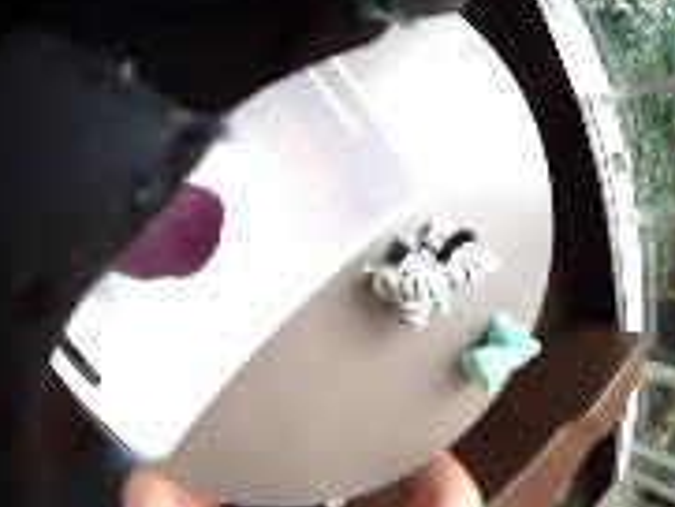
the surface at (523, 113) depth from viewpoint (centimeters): 44.4
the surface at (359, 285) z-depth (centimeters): 39.8
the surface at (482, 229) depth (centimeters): 43.9
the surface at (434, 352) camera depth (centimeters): 42.9
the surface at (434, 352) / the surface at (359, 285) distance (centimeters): 17.6
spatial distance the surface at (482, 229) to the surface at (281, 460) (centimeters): 49.7
